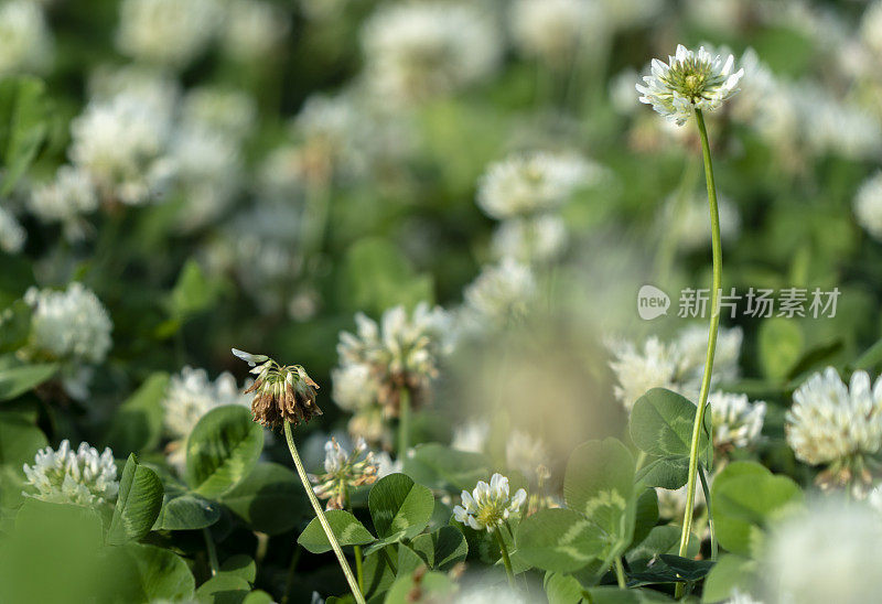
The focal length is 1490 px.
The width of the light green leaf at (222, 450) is 0.015 m.
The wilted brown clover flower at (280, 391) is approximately 0.014 m in width.
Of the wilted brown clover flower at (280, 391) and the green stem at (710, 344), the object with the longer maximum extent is the green stem.
